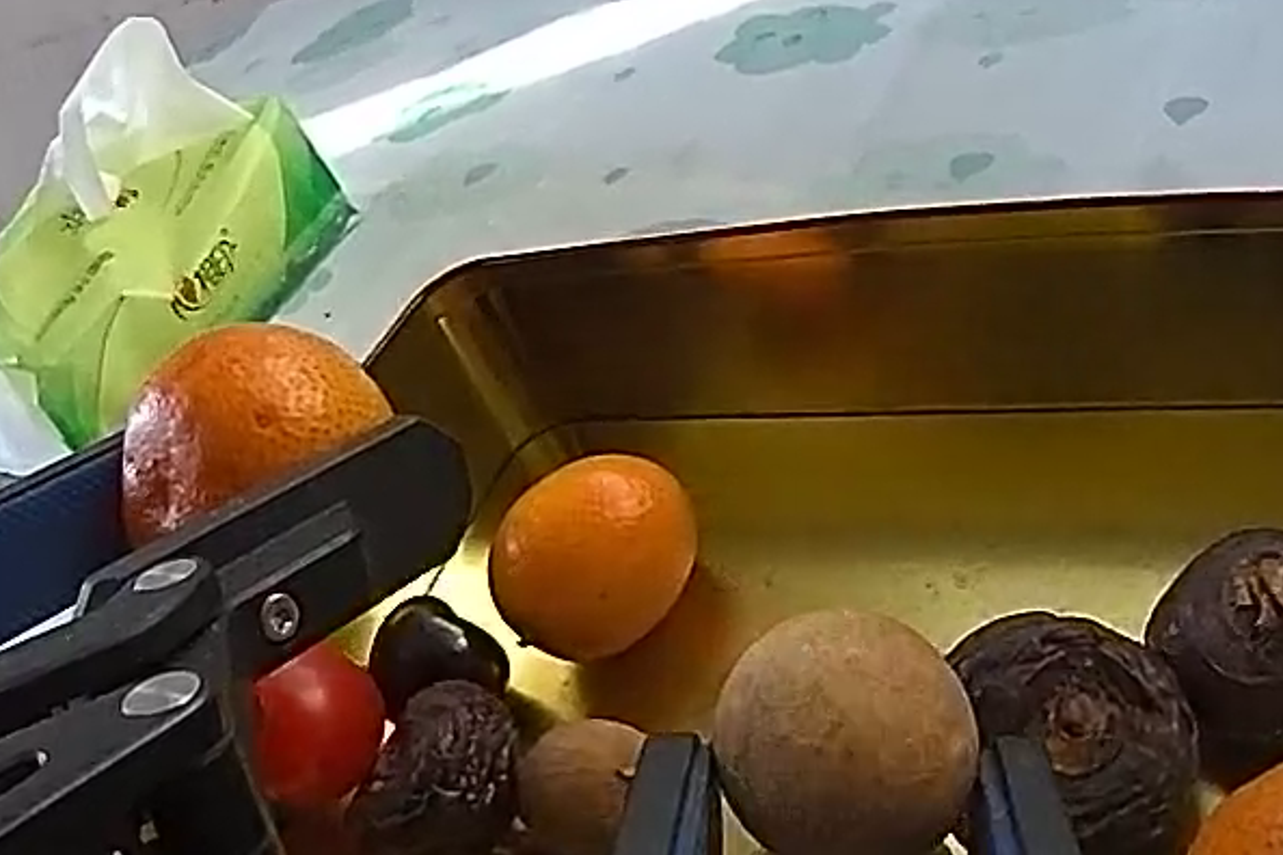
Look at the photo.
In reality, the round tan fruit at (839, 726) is 23 millimetres wide.
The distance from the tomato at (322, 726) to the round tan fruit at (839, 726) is 137 millimetres.
